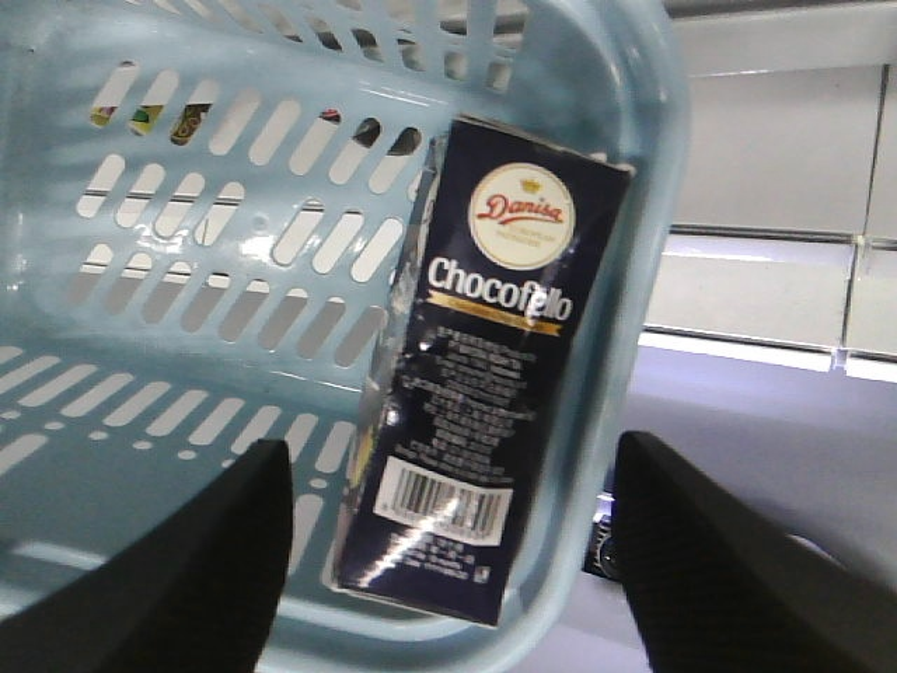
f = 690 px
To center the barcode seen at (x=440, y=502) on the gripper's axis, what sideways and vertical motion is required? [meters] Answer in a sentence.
The in-plane displacement from the gripper axis to the barcode seen at (x=440, y=502) amounts to 0.002 m left and 0.023 m down.
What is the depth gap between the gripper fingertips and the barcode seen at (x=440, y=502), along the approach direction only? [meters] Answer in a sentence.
The axial distance from the jaws to the barcode seen at (x=440, y=502) is 0.027 m.
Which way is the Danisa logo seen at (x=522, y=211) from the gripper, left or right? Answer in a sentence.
In this image, the Danisa logo seen at (x=522, y=211) sits on the gripper's right.
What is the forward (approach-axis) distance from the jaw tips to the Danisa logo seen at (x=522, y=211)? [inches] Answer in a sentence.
The approach depth from the fingertips to the Danisa logo seen at (x=522, y=211) is about 1.3 in.
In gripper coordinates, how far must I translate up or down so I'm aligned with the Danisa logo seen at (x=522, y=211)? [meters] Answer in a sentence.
In gripper coordinates, the vertical correction needed to align with the Danisa logo seen at (x=522, y=211) is 0.041 m up.
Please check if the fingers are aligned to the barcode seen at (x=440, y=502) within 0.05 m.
yes
